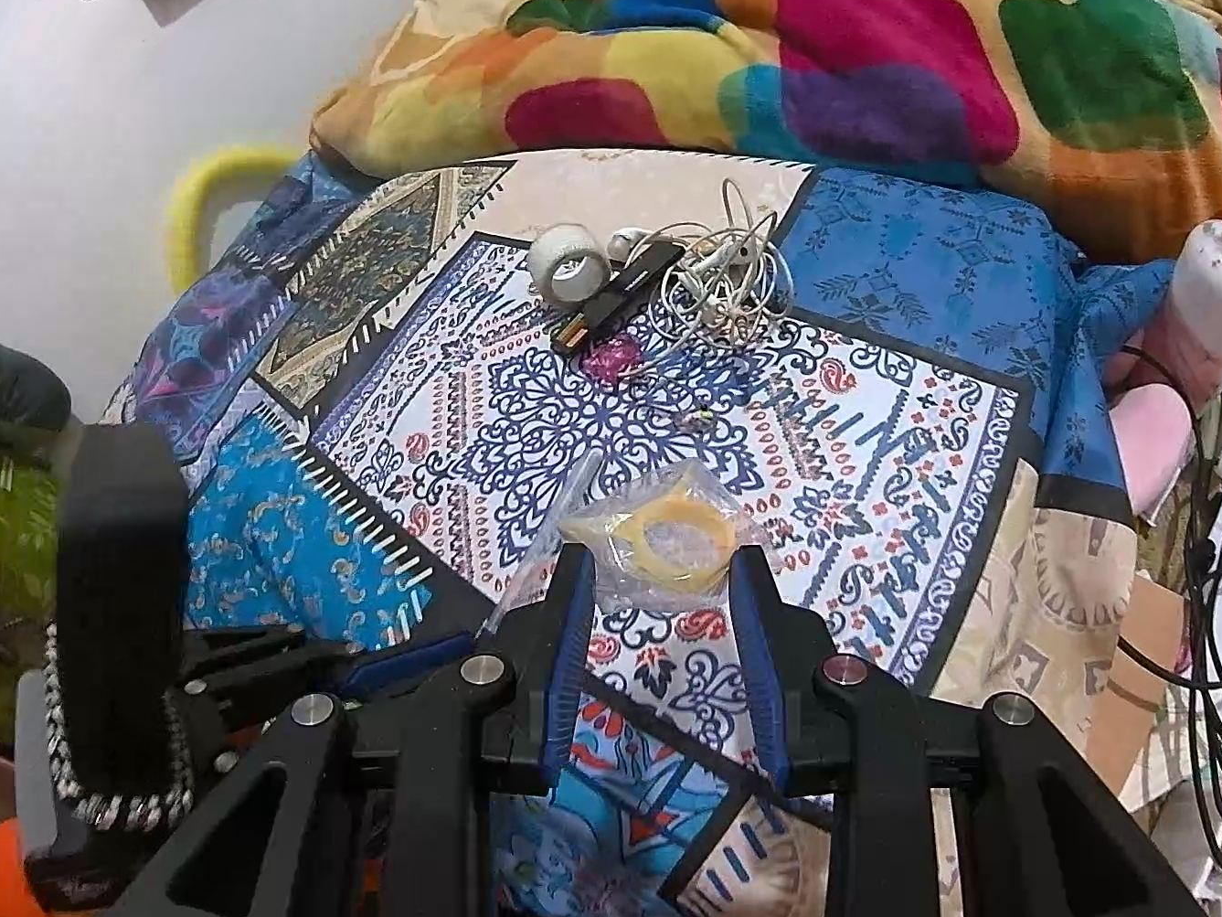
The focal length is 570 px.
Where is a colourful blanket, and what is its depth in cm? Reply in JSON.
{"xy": [607, 20], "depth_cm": 44.1}
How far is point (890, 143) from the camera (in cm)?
28.8
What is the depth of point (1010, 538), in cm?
16.6
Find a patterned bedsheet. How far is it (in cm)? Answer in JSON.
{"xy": [363, 400], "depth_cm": 29.9}
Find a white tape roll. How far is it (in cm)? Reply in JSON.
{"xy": [567, 260], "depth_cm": 25.6}
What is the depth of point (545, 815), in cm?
16.9
